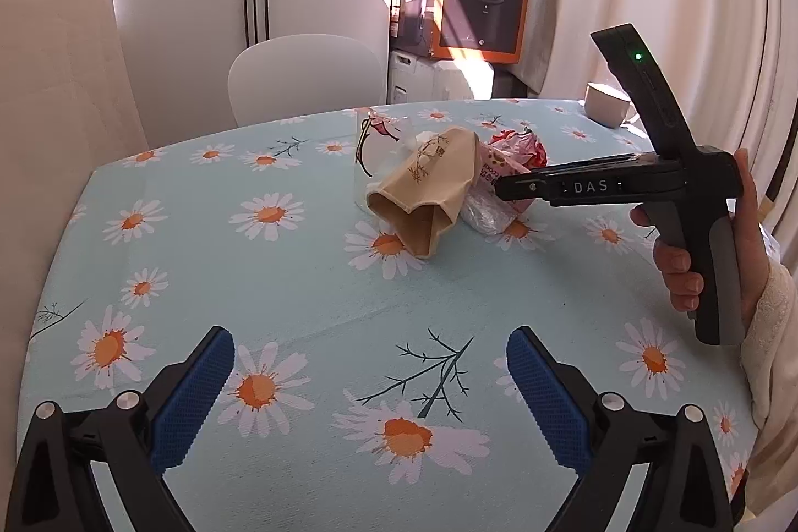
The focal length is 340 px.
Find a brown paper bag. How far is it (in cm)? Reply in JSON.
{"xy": [425, 185], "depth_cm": 20.9}
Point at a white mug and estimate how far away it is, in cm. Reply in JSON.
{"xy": [607, 105], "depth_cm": 49.5}
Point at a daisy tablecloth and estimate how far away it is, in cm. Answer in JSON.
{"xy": [260, 295], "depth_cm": 20.0}
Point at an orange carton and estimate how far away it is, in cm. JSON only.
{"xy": [486, 9], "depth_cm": 92.8}
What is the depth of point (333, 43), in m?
0.76
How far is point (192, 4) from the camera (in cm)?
77.6
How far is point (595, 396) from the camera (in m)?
0.07
